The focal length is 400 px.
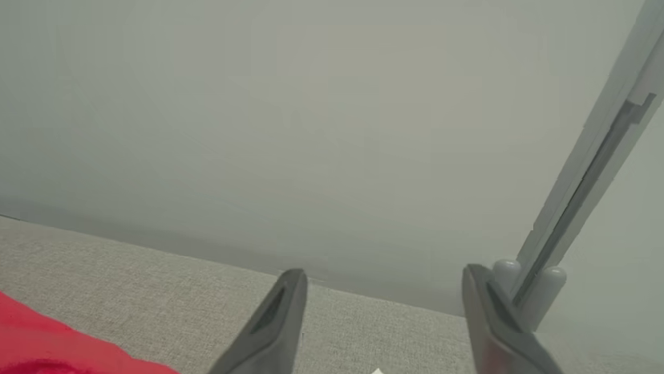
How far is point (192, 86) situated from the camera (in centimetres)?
51.2

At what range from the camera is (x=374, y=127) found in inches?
18.92

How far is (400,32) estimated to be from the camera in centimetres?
42.1

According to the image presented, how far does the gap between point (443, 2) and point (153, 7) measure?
31.6 centimetres

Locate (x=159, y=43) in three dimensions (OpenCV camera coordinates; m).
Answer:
(-0.198, -0.166, 0.493)

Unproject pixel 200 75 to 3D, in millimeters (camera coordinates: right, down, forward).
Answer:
(-155, -132, 501)

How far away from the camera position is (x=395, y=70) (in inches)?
17.41

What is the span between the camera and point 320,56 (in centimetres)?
45.5

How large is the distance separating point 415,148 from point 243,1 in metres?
0.248

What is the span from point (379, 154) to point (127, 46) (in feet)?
1.065

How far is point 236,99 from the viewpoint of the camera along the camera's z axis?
507 mm

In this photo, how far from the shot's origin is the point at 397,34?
42.3 cm

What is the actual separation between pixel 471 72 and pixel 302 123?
0.208 metres

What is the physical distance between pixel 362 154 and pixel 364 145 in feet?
0.043

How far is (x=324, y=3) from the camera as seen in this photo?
0.425 meters

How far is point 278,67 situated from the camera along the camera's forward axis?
474 millimetres

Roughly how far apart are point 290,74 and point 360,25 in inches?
3.90

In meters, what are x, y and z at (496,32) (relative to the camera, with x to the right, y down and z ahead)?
(0.168, -0.158, 0.397)
